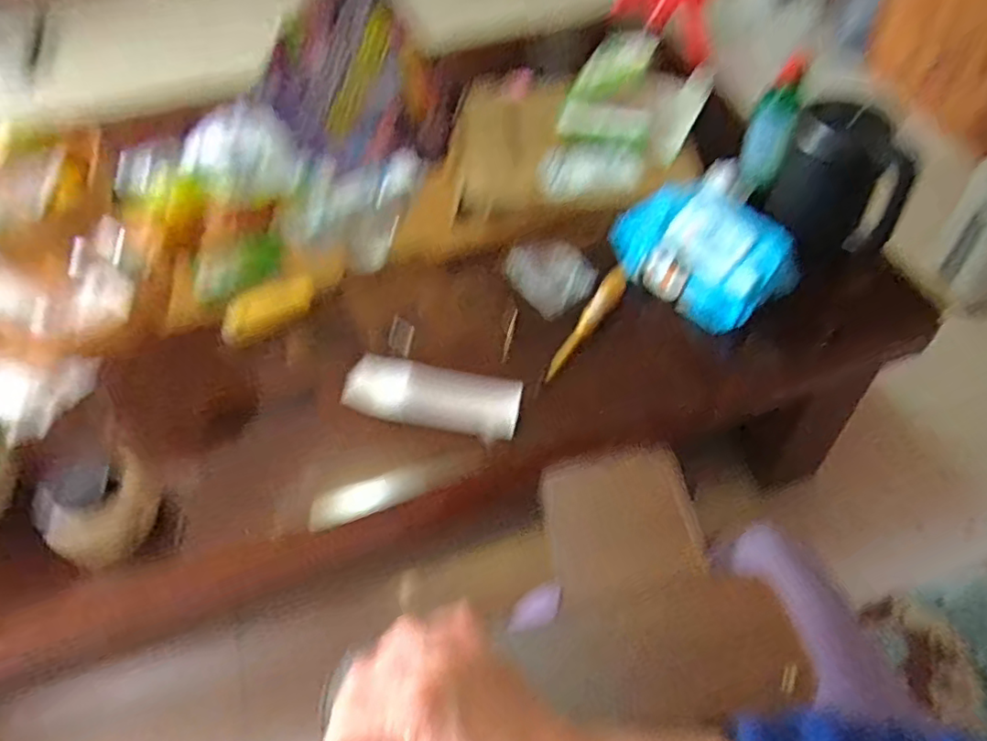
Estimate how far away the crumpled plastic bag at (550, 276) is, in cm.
79.9
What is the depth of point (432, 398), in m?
0.672
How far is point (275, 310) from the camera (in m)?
0.736
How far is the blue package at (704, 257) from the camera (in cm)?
78.1
